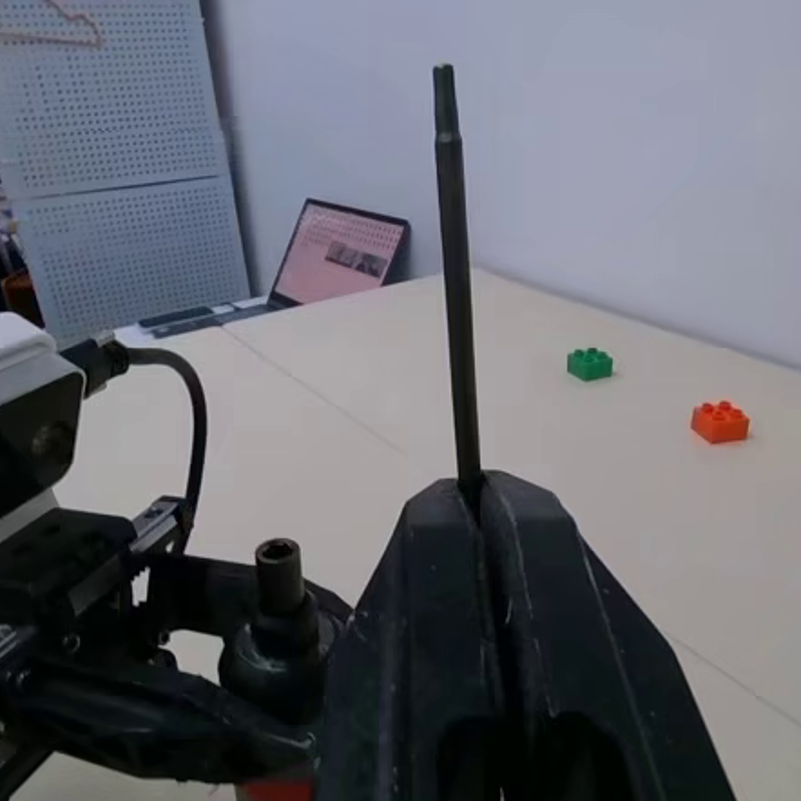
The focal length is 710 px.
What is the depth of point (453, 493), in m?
0.089
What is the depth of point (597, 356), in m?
0.664
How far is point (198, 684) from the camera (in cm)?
16.6
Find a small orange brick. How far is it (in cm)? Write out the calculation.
Pixel: (720, 424)
Endpoints: (691, 425), (748, 419)
Size in the image = sqrt((748 - 691)^2 + (425 - 419)^2) = 57 px
Real size: about 4.2 cm
Distance = focal length * real size / size in the image = 710 * 4.2 / 57 = 52.3 cm
